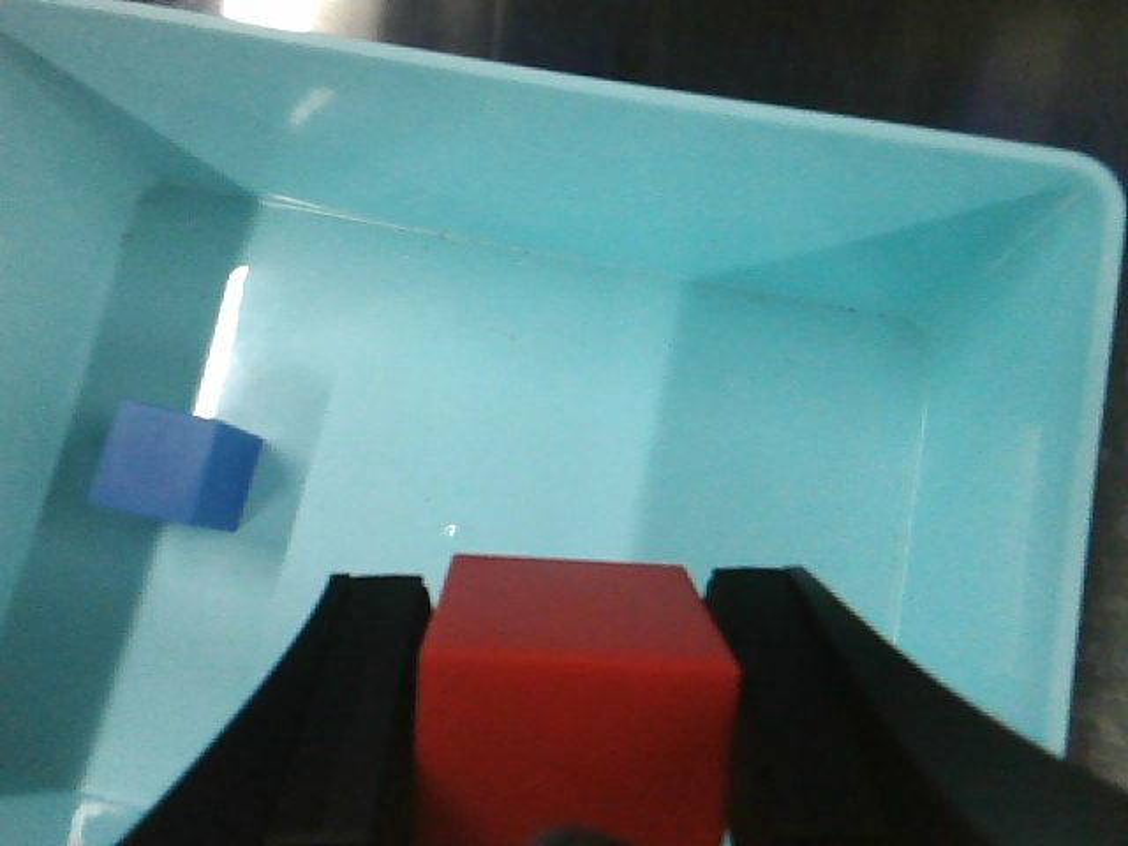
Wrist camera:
The distance from the camera to the turquoise tub comes out to 32.9 centimetres.
The small blue cube at (x=173, y=466) has a width of 3.4 centimetres.
Out of the small blue cube at (x=173, y=466) and the red cube at (x=582, y=679), closest to the camera is the red cube.
distance from the turquoise tub at (x=526, y=312) to the red cube at (x=582, y=679) is roughly 24.6 centimetres
